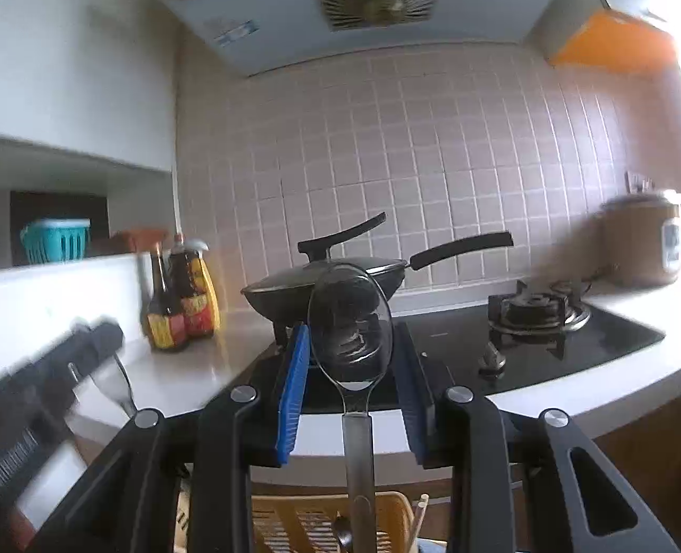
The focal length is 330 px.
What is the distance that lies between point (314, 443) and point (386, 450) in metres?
0.081

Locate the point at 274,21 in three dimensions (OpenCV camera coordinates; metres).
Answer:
(-0.173, -0.627, 0.609)

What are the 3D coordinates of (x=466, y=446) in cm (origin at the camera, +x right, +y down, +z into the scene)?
(2.8, 3.9, 6.2)

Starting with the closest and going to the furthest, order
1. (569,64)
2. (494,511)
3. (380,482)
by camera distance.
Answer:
1. (494,511)
2. (380,482)
3. (569,64)

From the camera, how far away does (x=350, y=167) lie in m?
0.839

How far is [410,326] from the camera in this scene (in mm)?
696

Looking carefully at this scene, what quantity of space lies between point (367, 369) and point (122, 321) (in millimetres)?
758

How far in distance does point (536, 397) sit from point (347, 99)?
0.837 metres

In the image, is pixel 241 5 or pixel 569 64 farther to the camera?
pixel 569 64

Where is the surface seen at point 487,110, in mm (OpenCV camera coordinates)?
(413, -464, 759)

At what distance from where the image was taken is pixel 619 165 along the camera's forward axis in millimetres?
704

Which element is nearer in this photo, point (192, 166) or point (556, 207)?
point (556, 207)

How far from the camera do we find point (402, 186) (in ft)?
2.714

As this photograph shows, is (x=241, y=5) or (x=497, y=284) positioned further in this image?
(x=497, y=284)

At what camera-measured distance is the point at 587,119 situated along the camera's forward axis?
704 mm

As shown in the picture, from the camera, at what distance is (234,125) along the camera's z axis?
0.865 meters

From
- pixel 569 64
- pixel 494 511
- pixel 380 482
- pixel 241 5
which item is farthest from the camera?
pixel 569 64

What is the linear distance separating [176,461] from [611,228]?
1.000 meters

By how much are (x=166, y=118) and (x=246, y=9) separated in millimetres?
469

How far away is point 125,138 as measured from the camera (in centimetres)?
66.6

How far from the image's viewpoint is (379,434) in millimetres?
328

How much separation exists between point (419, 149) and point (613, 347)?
0.673 metres

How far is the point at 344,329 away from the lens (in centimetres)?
12.0
